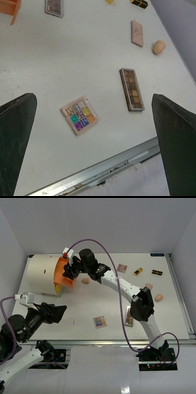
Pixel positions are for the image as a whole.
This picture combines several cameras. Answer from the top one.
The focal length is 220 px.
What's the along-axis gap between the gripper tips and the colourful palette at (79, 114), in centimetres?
16.1 centimetres.
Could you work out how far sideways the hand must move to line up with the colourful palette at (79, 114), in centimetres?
Left 4.7 centimetres.
